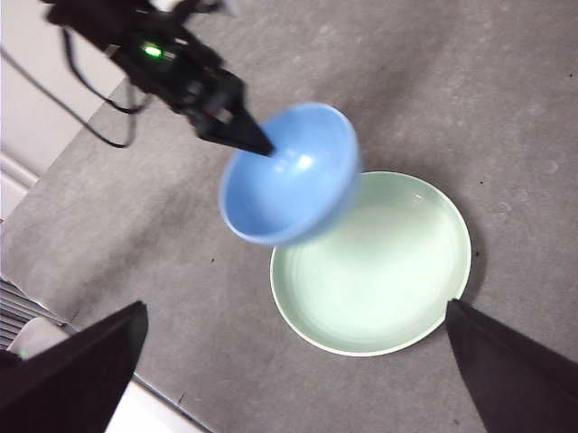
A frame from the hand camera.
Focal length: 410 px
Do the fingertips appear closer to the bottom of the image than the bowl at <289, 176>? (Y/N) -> Y
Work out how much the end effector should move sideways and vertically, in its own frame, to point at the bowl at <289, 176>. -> 0.7 centimetres left / 4.1 centimetres down
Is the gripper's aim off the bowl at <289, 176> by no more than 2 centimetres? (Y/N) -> N
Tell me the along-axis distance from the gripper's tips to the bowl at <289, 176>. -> approx. 29.8 centimetres
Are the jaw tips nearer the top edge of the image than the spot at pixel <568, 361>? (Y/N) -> Y
